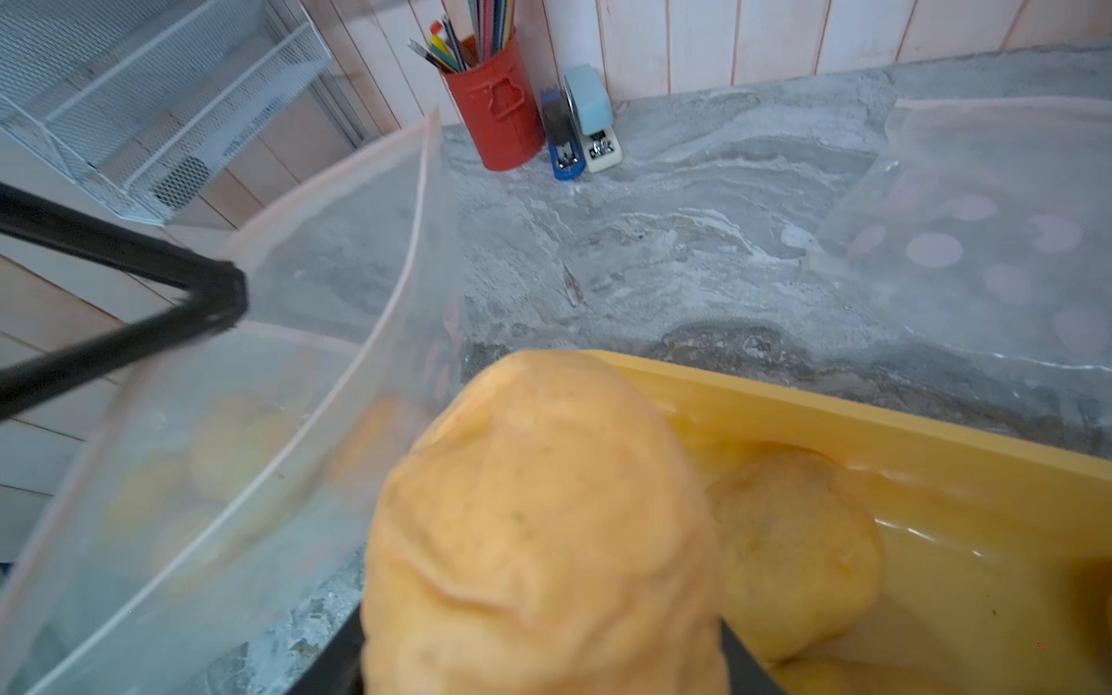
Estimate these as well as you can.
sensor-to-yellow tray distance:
0.183 m
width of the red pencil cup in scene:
0.086 m
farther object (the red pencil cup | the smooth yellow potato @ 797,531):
the red pencil cup
